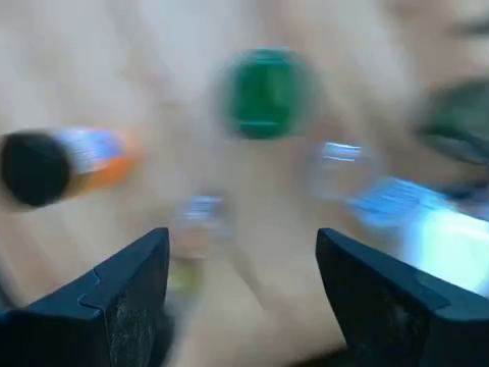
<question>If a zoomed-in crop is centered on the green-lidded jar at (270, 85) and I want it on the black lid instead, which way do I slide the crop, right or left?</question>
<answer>Left.</answer>
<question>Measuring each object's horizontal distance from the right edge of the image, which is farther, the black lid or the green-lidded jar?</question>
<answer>The black lid.</answer>
